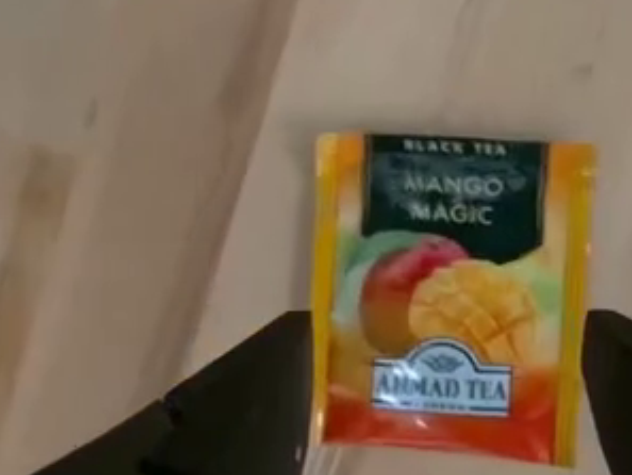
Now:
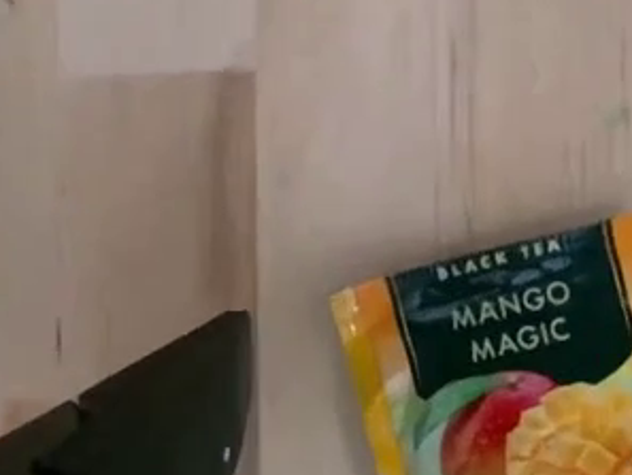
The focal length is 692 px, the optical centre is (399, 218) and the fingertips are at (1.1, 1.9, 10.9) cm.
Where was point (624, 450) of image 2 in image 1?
[504, 322]
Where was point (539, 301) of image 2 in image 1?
[476, 188]
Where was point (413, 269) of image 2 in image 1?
[388, 134]
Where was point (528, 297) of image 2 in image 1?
[469, 183]
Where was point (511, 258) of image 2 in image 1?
[466, 150]
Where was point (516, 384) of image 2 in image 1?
[437, 245]
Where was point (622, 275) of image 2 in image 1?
[545, 188]
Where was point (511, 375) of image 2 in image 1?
[436, 238]
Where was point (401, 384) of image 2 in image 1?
[351, 220]
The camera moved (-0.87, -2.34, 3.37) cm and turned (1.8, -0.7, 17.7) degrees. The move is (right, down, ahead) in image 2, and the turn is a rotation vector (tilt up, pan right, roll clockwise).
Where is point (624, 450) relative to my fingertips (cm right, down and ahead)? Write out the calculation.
In image 1: (504, 322)
Lens distortion: small
Corrected for the turn = (504, 322) rotated by (-1.8, 0.7, -17.7) degrees = (543, 306)
Disparity in y = 306 - 450 = -144 px
Pixels from centre = 306 - 218 = 88 px
Depth = (focal length * move down - pixels from centre * move ahead) / disparity = (692 * (-2.34) - 88 * 3.37) / (-144) = (-1619.28 - 296.56) / (-144) = -1915.84 / (-144) = 13.3 cm
Right of the camera = (x - centre x) * depth / focal length = (624 - 399) * 13.3 / 692 = 4.3 cm
Down from the camera = (y - centre y) * depth / focal length = (450 - 218) * 13.3 / 692 = 4.5 cm
Offset = (right, down, depth) - fingertips = (4.3, 4.5, 13.3) - (1.1, 1.9, 10.9) = (3.2, 2.6, 2.4) cm
If I closed now, would that point be between the fingertips? no
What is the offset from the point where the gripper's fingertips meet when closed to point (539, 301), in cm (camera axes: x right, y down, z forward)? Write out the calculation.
In image 1: (476, 188)
Lens distortion: small
Corrected for the turn = (476, 188) rotated by (-1.8, 0.7, -17.7) degrees = (475, 186)
Disparity in y = 186 - 301 = -115 px
Pixels from centre = 186 - 218 = -32 px
Depth = (focal length * move down - pixels from centre * move ahead) / disparity = (692 * (-2.34) - (-32) * 3.37) / (-115) = (-1619.28 - (-107.84)) / (-115) = -1511.44 / (-115) = 13.1 cm
Right of the camera = (x - centre x) * depth / focal length = (539 - 399) * 13.1 / 692 = 2.7 cm
Down from the camera = (y - centre y) * depth / focal length = (301 - 218) * 13.1 / 692 = 1.6 cm
Offset = (right, down, depth) - fingertips = (2.7, 1.6, 13.1) - (1.1, 1.9, 10.9) = (1.6, -0.3, 2.2) cm
If I closed now, would that point be between the fingertips? no
